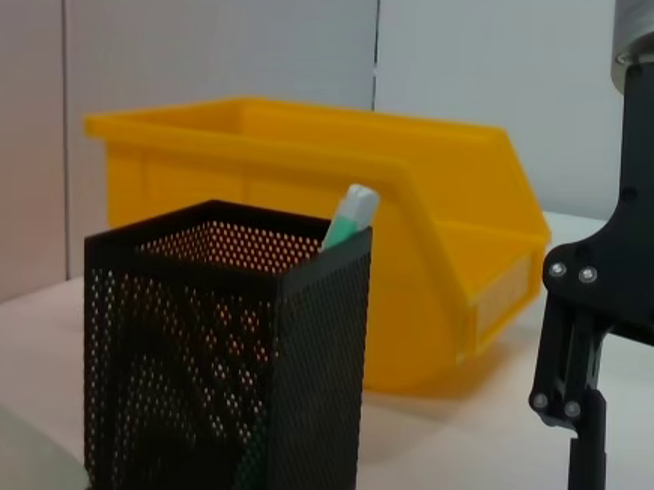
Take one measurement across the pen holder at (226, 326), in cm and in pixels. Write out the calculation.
Real span: about 9.7 cm
Edge pixels: (86, 367), (363, 367)
Span in the image = 363 - 86 = 277 px
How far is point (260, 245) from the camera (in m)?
0.359
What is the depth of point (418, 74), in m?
0.923
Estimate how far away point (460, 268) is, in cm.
53.9
